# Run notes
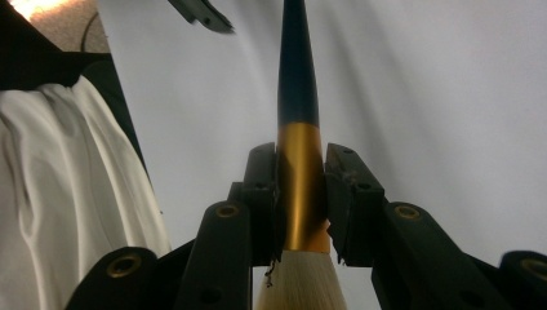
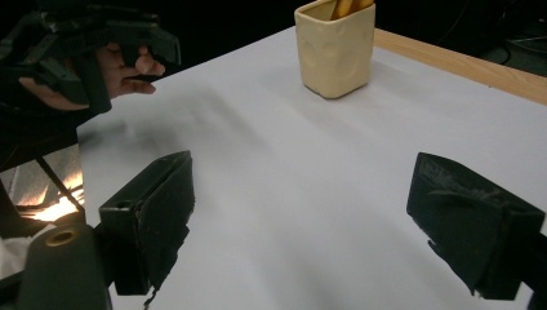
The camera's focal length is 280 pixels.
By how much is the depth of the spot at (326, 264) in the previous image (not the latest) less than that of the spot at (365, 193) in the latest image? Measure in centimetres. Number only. 19.2
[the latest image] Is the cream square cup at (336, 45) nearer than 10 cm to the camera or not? no
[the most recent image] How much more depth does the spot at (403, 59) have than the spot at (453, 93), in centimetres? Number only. 7.8
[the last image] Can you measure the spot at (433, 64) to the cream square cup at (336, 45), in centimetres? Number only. 21.4
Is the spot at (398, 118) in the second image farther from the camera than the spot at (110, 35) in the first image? yes
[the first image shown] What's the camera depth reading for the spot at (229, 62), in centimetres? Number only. 27.6
